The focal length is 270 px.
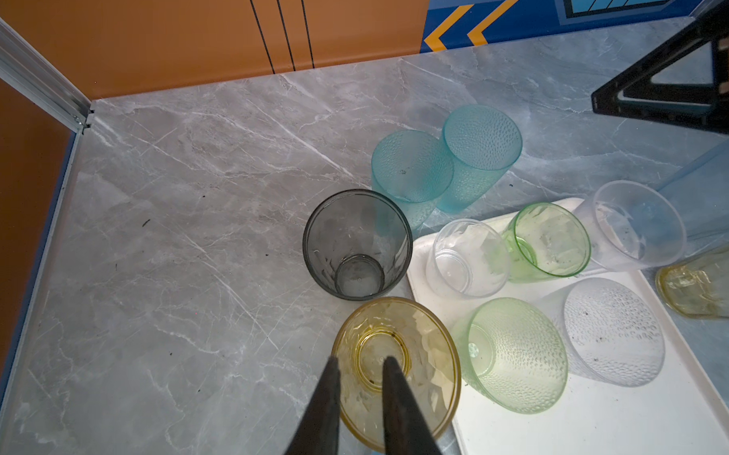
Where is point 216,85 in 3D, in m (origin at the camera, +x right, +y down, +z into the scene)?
(-0.251, -0.225, 0.449)

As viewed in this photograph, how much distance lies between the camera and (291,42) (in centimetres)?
44.8

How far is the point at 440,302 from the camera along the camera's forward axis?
1.064 feet

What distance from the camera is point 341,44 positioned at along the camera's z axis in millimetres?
468

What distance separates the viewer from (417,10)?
44.2 cm

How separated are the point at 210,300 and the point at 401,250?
24.3cm

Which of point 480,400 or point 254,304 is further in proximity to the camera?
point 254,304

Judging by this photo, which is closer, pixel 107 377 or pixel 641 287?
pixel 107 377

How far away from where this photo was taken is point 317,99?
44.0 cm

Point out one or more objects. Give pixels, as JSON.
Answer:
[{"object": "smoky grey tumbler", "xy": [358, 232]}]

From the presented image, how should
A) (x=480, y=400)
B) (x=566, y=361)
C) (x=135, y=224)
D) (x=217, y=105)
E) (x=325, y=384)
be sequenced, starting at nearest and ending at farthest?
(x=325, y=384) → (x=566, y=361) → (x=480, y=400) → (x=135, y=224) → (x=217, y=105)

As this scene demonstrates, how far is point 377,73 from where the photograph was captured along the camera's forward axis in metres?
0.462

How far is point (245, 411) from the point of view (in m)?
0.287

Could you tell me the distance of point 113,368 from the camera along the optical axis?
0.982ft

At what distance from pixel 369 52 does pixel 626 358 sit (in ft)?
1.706

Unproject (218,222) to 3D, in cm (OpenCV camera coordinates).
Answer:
(-19.6, -0.7, 36.1)

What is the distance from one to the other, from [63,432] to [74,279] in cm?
15.6

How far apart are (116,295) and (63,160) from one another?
0.278 metres
